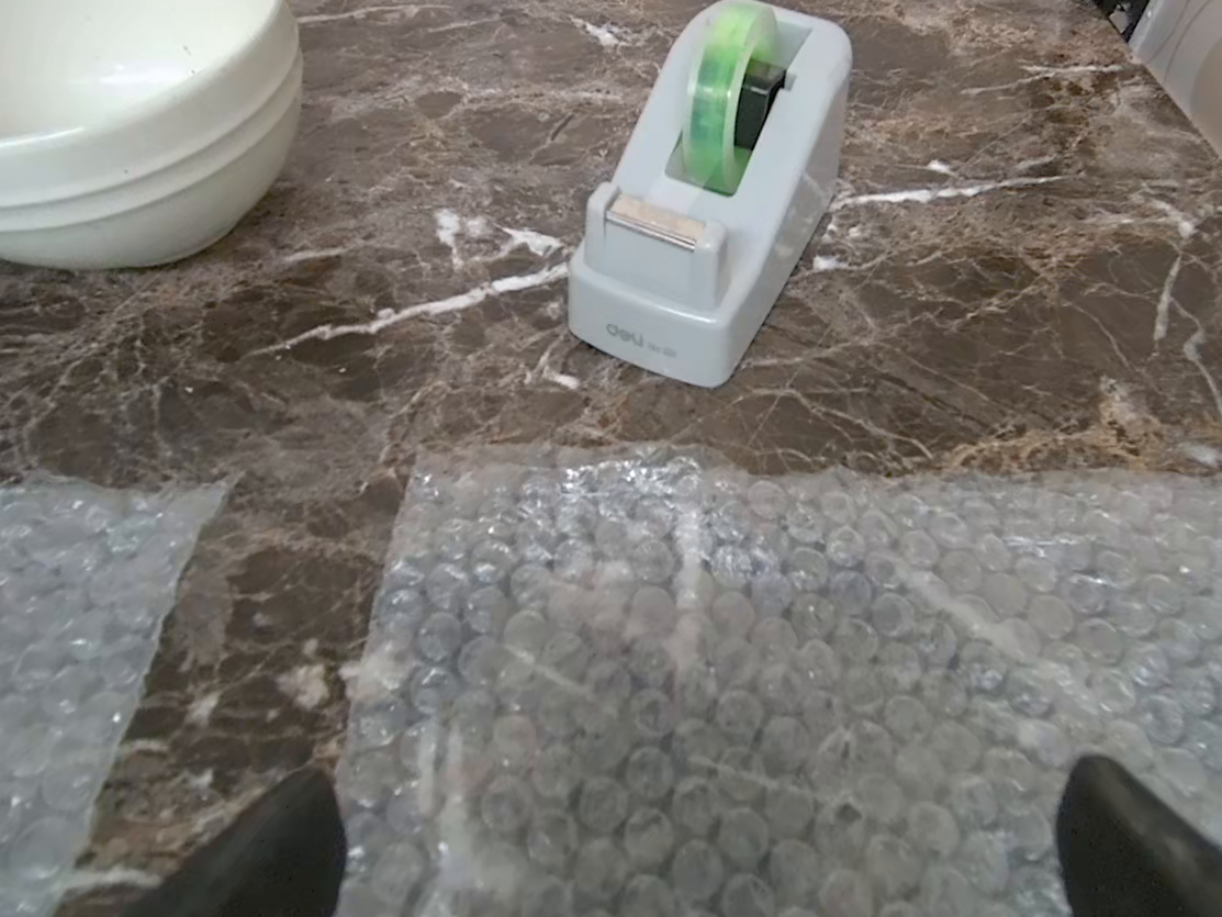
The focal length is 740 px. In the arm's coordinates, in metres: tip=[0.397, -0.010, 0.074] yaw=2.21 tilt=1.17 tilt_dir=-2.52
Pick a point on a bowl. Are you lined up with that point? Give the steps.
Bowl: at (40, 71)
Spot straight below the gripper: (684, 881)
Gap right in the image ≈ -0.214 m
Gap up in the image ≈ 0.198 m
Image right, in the arm's axes = (cos(yaw), sin(yaw)) = (cos(2.21), sin(2.21)) = (-0.597, 0.803)
Image up, in the arm's axes = (-sin(yaw), cos(yaw)) = (-0.803, -0.597)
Move = gap right * image right + gap up * image up = -0.214 * (-0.597, 0.803) + 0.198 * (-0.803, -0.597) = (-0.031, -0.290) m
Target = tip + move = (0.397, -0.010) + (-0.031, -0.290) = (0.366, -0.300) m
Distance to move = sqrt((-0.031)^2 + (-0.290)^2) = 0.292 m
Lined up (within 0.02 m)? 0.292 >= 0.02, so no
